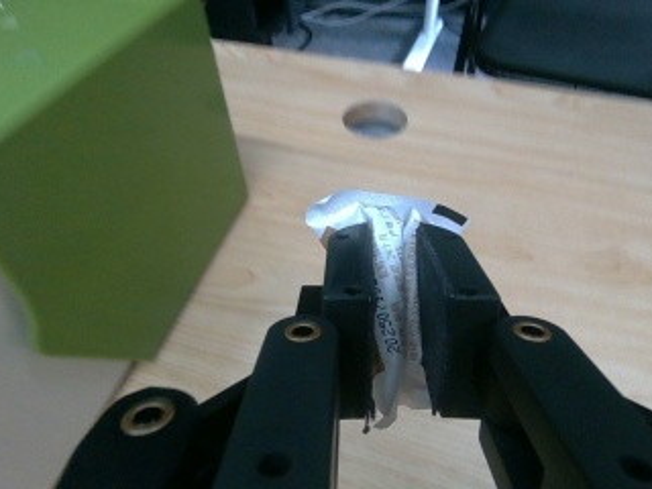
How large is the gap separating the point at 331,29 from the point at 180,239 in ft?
5.815

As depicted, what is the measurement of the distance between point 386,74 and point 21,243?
323 mm

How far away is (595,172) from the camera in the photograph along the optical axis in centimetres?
29.0

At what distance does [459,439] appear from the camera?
0.610ft

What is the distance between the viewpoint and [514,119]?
0.333 meters

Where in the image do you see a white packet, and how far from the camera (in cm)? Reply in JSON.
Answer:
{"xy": [386, 261], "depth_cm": 10.5}

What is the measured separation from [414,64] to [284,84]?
128.9 cm

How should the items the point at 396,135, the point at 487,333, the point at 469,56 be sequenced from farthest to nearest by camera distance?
the point at 469,56 → the point at 396,135 → the point at 487,333

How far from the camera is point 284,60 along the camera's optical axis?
0.407m

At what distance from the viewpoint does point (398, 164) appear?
30.5 cm

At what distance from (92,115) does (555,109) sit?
1.071ft

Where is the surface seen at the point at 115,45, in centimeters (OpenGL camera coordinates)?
(-7.3, 6.9, -15.6)

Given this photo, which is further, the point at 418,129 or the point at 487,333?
the point at 418,129

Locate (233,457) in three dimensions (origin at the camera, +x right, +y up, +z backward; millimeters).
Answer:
(-10, -24, -50)

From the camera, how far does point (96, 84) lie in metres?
0.151

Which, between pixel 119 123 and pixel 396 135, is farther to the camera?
pixel 396 135

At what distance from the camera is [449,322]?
0.250 ft

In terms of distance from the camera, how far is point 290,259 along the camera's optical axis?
25.4 centimetres
